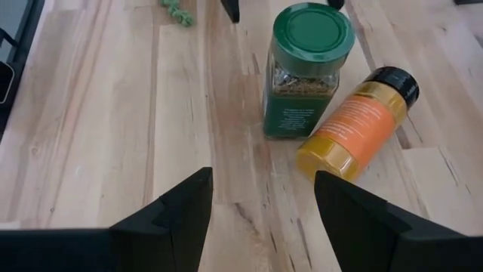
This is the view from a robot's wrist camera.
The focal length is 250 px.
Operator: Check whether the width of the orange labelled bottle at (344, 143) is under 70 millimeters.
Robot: yes
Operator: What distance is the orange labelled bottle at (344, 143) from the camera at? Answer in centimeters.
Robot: 17.2 centimeters
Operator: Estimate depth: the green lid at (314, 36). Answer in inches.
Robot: 5.2 inches
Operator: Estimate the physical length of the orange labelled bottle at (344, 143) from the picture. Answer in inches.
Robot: 4.6 inches
